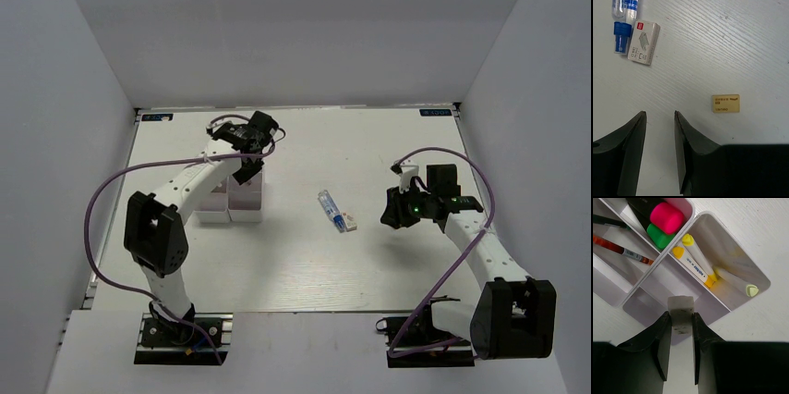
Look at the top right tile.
What lateral correction lines the TCP up with the small white printed box @ (643, 42)? left by 0.025 m
What lateral correction lines the TCP up with the beige eraser @ (726, 103)? right by 0.081 m
find the forward offset of the small white printed box @ (643, 42) from the fingertips along the gripper's pointing direction 0.112 m
distance from camera to the beige eraser @ (726, 103)? 0.211 m
